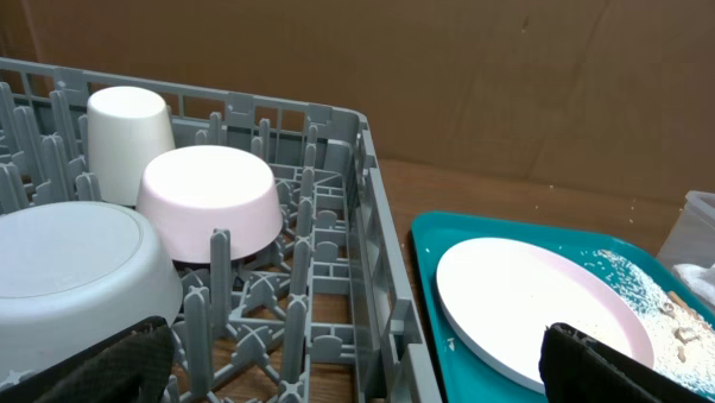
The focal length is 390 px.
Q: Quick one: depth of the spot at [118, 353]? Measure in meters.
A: 0.074 m
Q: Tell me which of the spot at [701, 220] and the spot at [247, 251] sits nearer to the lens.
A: the spot at [247, 251]
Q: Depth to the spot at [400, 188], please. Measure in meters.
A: 0.547 m
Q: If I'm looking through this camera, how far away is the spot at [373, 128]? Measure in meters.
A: 0.608 m
